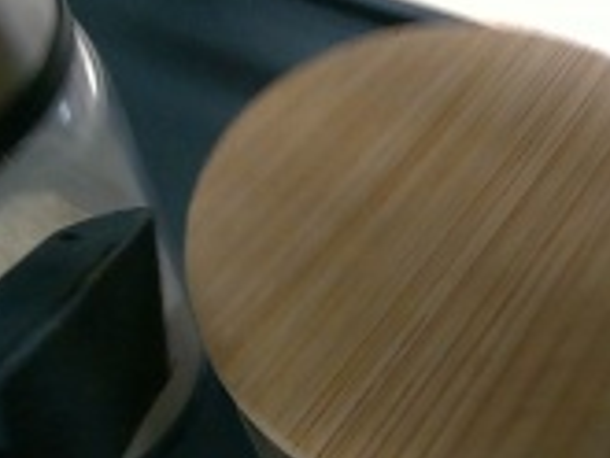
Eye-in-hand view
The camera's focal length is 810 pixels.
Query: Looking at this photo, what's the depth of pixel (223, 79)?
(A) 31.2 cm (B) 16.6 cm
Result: A
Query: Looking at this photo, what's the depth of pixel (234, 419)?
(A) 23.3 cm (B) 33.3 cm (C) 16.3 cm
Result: A
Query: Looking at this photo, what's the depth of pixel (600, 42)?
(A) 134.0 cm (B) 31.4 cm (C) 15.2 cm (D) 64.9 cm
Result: B
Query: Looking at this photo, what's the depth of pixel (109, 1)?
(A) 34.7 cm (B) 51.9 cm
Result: A
